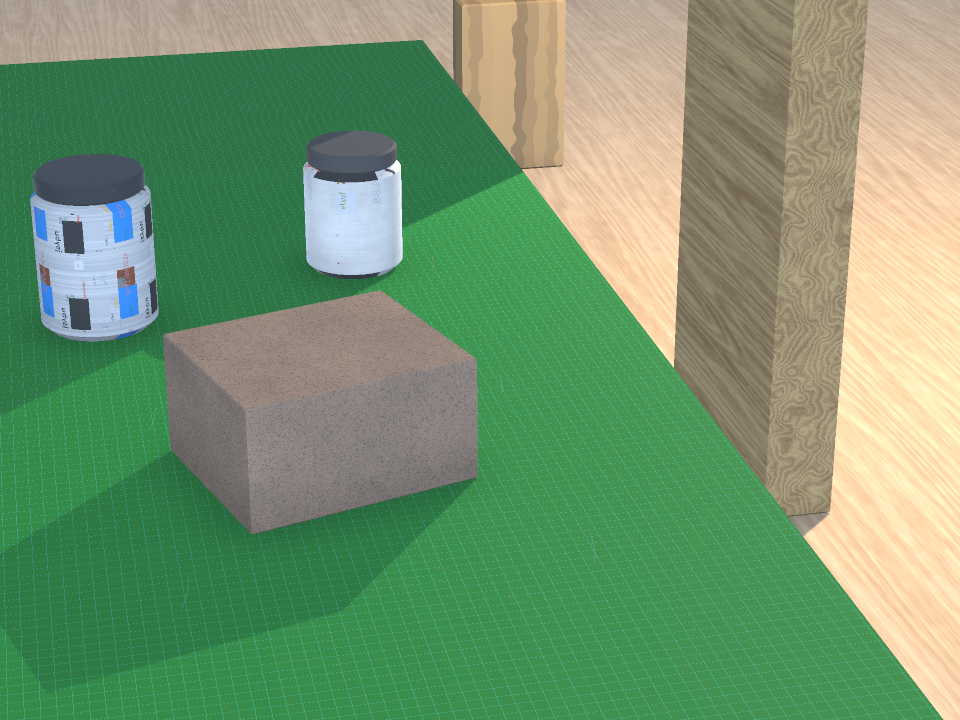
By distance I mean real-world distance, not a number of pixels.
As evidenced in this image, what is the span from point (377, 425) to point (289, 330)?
0.350 feet

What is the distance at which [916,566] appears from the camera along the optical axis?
8.655 ft

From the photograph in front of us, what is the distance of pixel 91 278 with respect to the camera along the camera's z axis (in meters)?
1.541

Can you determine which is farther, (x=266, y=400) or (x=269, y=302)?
(x=269, y=302)

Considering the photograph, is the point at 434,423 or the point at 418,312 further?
the point at 418,312

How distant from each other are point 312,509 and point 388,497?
5.4 cm

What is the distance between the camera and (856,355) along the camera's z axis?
3257mm

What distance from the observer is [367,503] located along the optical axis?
1320 millimetres

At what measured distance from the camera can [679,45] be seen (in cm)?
497.2

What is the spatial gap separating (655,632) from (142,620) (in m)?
0.295

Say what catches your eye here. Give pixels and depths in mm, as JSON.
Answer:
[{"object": "box", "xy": [320, 409], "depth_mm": 1277}]

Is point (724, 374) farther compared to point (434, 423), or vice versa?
point (724, 374)

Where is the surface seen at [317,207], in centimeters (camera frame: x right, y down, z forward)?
(-13.1, -12.3, 166.6)

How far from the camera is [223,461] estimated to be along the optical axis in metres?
1.304

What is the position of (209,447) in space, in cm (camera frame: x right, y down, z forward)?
(-17.3, 5.6, 132.3)

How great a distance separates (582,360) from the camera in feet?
5.031

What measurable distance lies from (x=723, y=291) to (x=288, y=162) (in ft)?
3.316

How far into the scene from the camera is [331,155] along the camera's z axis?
1.646 m
